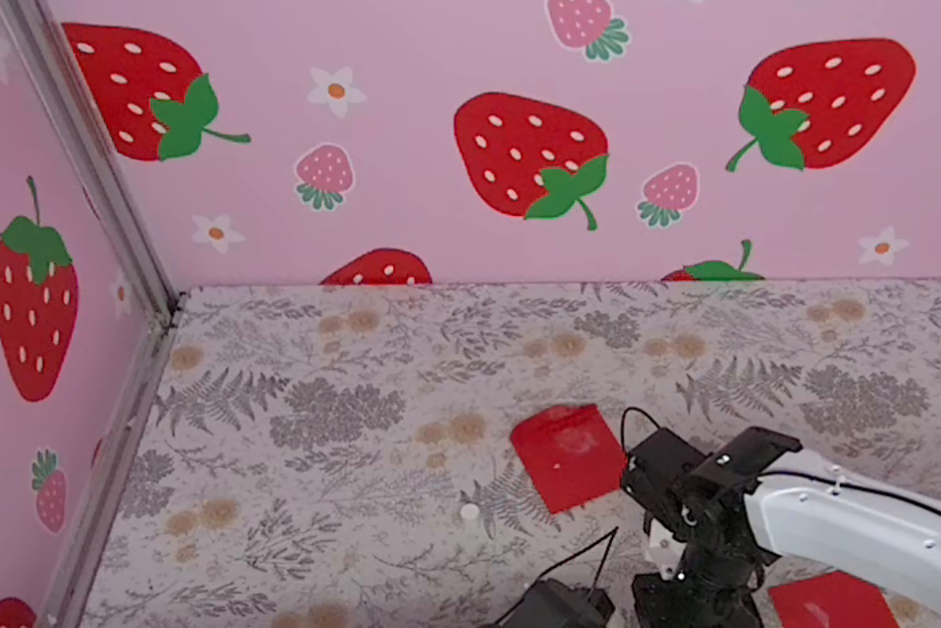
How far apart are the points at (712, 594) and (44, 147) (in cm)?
84.2
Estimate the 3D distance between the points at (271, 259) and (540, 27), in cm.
46.9
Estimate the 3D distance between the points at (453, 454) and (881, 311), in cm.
56.8
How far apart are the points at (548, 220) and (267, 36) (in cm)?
37.7
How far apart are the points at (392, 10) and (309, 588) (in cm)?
58.3
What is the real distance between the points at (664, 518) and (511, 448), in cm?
35.5
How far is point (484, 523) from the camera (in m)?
1.030
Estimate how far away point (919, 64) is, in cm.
103.4
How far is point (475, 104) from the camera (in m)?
1.070
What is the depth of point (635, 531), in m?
1.028
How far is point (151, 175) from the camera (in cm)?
113.2
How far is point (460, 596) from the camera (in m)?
0.978
